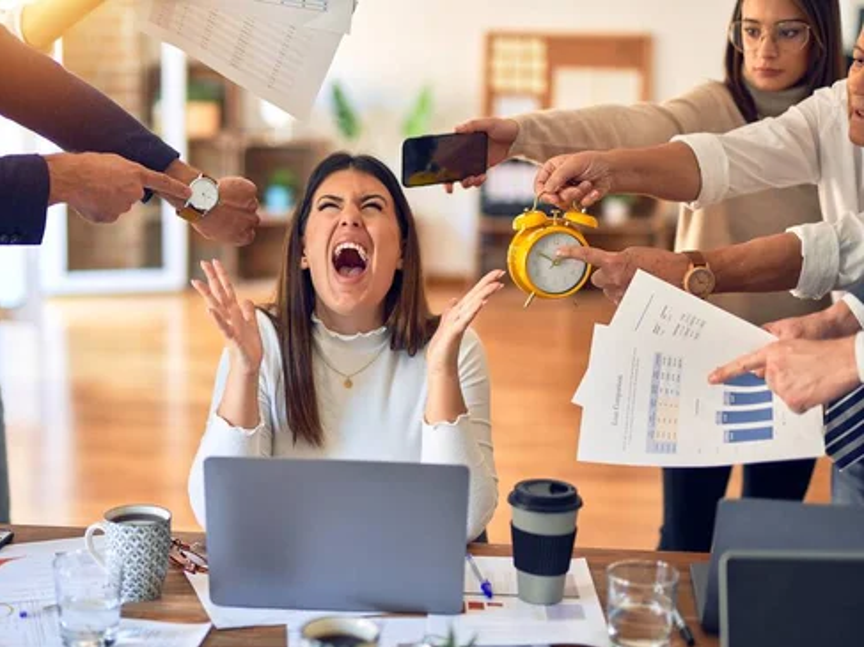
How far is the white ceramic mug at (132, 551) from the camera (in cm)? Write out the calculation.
Edge pixels: (129, 505), (129, 603)
Real size: about 12.5 cm
Apparent size = 603 - 505 = 98 px
Focal length: about 1210 px
Depth = focal length * real size / apparent size = 1210 * 12.5 / 98 = 154.3 cm
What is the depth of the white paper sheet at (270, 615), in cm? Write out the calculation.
Edge pixels: (187, 573), (380, 615)
Real size: about 24.5 cm
Apparent size = sqrt((380 - 187)^2 + (615 - 573)^2) = 198 px
Depth = focal length * real size / apparent size = 1210 * 24.5 / 198 = 149.7 cm
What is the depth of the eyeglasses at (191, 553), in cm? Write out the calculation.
Edge pixels: (169, 556), (205, 556)
Real size: about 5.1 cm
Apparent size = 205 - 169 = 36 px
Depth = focal length * real size / apparent size = 1210 * 5.1 / 36 = 171.4 cm
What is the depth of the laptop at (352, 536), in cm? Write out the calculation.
Edge pixels: (205, 531), (466, 539)
Real size: about 32.1 cm
Apparent size = sqrt((466 - 205)^2 + (539 - 531)^2) = 261 px
Depth = focal length * real size / apparent size = 1210 * 32.1 / 261 = 148.8 cm
